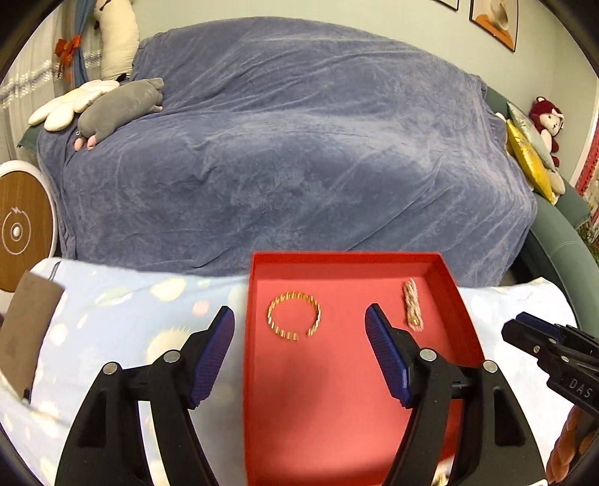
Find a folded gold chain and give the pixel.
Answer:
[411,305]

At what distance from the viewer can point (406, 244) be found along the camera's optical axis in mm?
715

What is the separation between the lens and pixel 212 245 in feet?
2.37

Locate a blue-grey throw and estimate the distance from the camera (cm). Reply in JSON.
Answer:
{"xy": [299, 131], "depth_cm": 62.6}

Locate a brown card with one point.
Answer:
(26, 329)

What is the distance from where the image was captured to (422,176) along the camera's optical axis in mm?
621

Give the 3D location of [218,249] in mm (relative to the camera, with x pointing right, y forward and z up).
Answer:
(-268, 727, 8)

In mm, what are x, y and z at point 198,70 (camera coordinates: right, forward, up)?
(-493, 779, 874)

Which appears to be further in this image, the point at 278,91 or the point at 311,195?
the point at 278,91

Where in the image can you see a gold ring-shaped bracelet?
(294, 316)

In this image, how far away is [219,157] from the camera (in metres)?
0.57

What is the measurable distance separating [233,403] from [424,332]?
0.23m

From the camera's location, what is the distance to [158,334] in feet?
0.69

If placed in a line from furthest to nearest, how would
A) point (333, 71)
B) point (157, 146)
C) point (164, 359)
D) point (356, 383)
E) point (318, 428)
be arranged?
point (333, 71) → point (157, 146) → point (356, 383) → point (318, 428) → point (164, 359)

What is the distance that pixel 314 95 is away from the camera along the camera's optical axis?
775 mm

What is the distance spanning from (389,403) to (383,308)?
0.12 metres

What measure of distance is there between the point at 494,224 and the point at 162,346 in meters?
1.07

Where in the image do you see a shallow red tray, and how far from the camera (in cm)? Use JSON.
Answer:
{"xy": [337, 392], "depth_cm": 19.7}

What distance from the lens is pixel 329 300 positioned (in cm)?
26.9

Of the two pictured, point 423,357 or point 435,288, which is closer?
point 423,357

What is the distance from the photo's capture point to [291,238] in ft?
2.30

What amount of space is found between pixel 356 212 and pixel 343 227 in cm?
5.8
